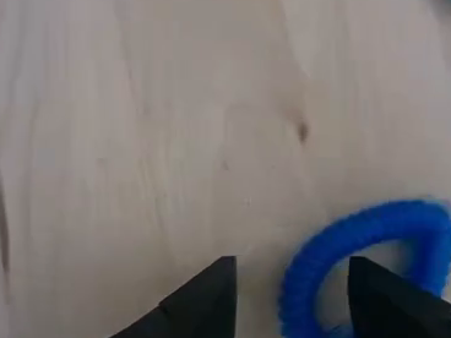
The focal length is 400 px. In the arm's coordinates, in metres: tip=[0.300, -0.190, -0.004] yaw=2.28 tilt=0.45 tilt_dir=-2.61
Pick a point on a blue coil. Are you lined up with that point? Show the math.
Blue coil: pixel (418, 222)
Spot straight below the gripper: (291, 274)
Offset right in the picture: about 0.034 m
Offset up in the picture: about 0.014 m
Picture right, in the arm's axes = (cos(yaw), sin(yaw)) = (cos(2.28), sin(2.28)) = (-0.651, 0.759)
Picture up, in the arm's axes = (-sin(yaw), cos(yaw)) = (-0.759, -0.651)
Move = offset right * picture right + offset up * picture up = 0.034 * (-0.651, 0.759) + 0.014 * (-0.759, -0.651) = (-0.033, 0.017) m
Goal = tip + move = (0.300, -0.190) + (-0.033, 0.017) = (0.267, -0.173) m
Distance to move = sqrt((-0.033)^2 + 0.017^2) = 0.037 m
Lined up (within 0.02 m)? 0.037 >= 0.02, so no
